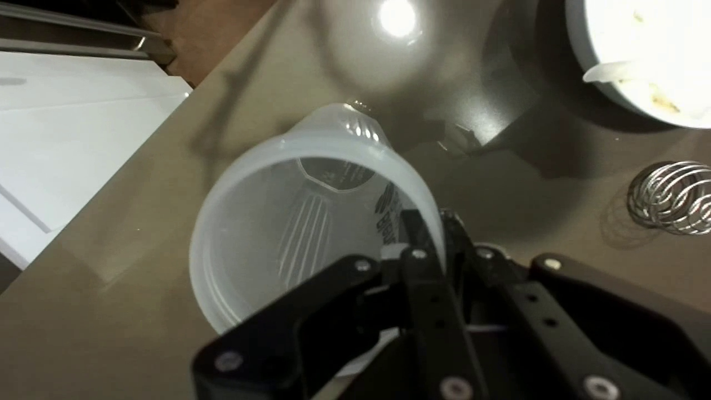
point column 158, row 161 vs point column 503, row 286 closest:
point column 503, row 286
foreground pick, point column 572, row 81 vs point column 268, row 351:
point column 268, row 351
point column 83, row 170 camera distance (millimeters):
579
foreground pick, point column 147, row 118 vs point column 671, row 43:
point column 671, row 43
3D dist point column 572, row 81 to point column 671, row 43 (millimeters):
71
